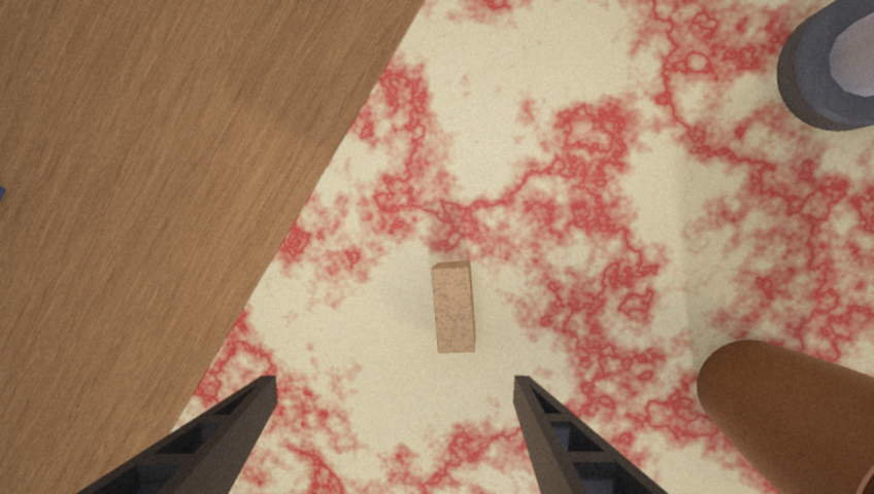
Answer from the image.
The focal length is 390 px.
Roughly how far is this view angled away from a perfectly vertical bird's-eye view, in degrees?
approximately 8 deg
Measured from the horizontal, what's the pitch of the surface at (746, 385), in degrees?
approximately 86 deg
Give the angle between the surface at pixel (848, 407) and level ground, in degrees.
approximately 89 deg
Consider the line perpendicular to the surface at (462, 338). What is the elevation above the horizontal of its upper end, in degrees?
approximately 90 deg
